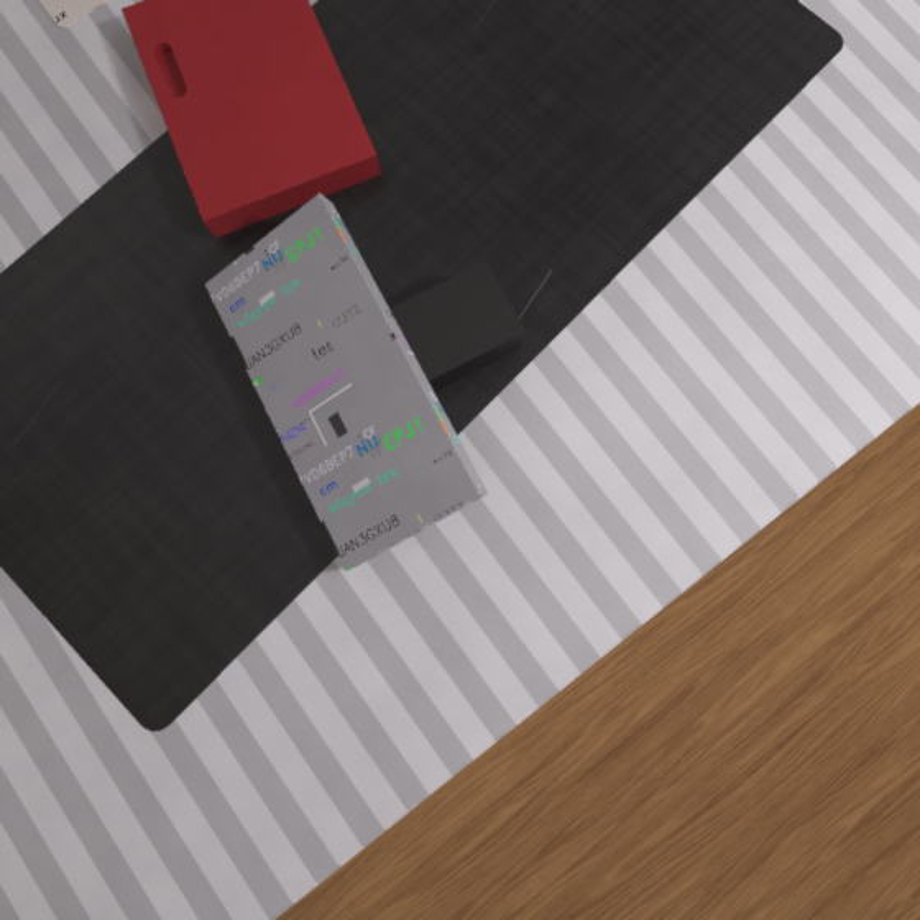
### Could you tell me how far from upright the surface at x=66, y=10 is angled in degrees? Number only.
90

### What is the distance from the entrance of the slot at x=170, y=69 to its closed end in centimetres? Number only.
0.6

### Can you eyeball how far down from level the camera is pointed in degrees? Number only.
82

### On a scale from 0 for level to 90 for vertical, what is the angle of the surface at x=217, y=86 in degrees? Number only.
0

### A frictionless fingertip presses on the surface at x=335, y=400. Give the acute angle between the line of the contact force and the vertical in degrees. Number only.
19

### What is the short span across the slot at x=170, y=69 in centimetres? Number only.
0.9

